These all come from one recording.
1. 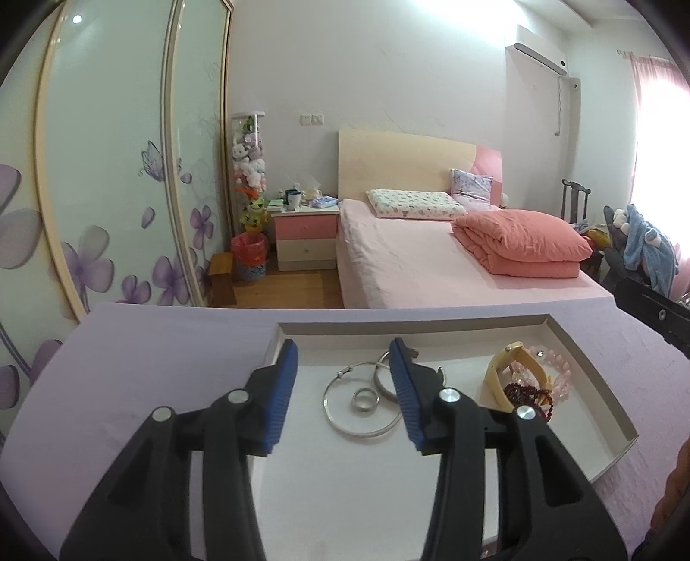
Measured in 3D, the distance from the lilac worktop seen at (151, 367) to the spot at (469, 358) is 34 cm.
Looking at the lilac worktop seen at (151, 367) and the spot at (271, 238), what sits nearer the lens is the lilac worktop seen at (151, 367).
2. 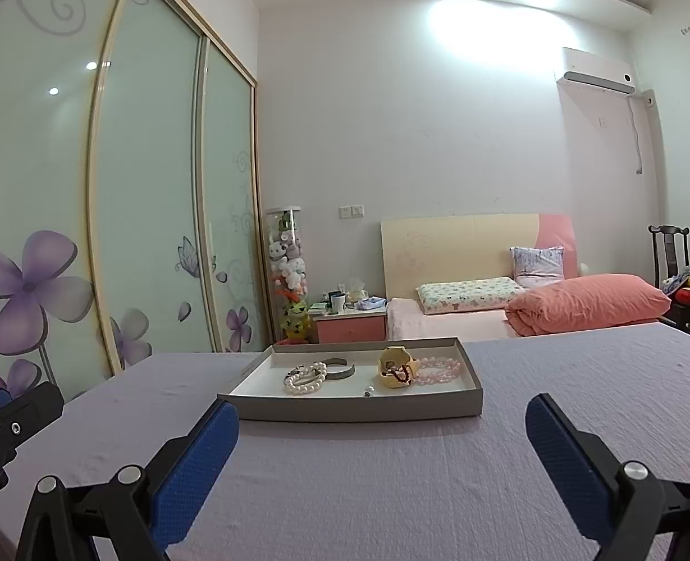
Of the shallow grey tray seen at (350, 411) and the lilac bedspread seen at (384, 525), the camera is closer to the lilac bedspread.
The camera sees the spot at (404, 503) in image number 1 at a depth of 13 cm.
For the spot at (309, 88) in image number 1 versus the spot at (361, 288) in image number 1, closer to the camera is the spot at (361, 288) in image number 1.
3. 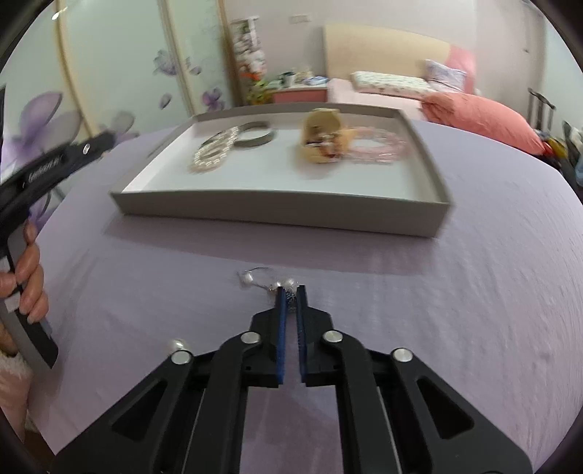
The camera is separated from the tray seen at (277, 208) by 16 cm.
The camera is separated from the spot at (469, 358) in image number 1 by 25 cm.
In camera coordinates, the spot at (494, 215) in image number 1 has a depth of 117 cm.
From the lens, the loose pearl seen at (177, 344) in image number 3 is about 12 cm away.
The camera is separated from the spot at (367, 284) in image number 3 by 14 cm.
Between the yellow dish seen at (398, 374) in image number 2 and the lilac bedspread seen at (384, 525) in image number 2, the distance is 25 cm.
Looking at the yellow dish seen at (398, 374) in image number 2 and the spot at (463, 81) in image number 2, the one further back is the spot at (463, 81) in image number 2.
